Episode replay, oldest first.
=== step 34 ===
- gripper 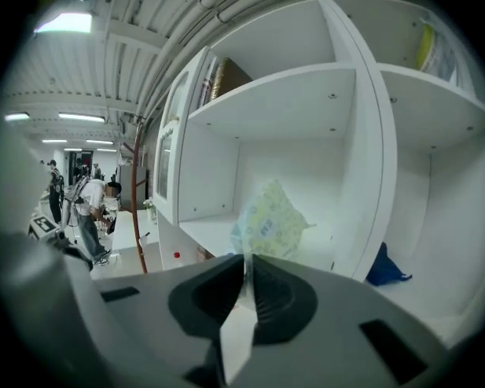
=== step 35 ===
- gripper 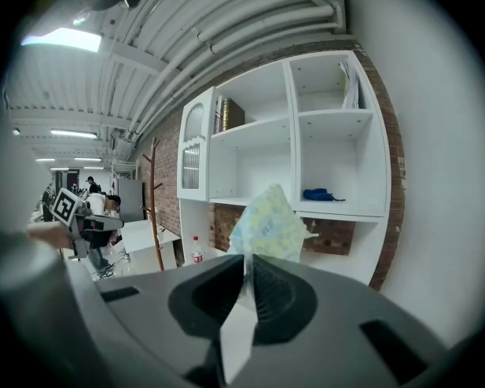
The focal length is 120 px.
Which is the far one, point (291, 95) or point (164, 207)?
Point (164, 207)
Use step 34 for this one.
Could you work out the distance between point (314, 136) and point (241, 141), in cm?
28.2 cm
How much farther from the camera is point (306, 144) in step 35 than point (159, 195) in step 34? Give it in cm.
8.6 cm
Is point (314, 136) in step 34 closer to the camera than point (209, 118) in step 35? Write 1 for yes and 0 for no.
1
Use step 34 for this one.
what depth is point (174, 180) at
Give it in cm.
30.8 cm
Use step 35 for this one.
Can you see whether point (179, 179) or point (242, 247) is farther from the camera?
Point (179, 179)
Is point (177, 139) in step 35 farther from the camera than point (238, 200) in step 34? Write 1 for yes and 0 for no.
1
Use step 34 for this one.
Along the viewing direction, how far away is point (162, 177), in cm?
42.3 cm
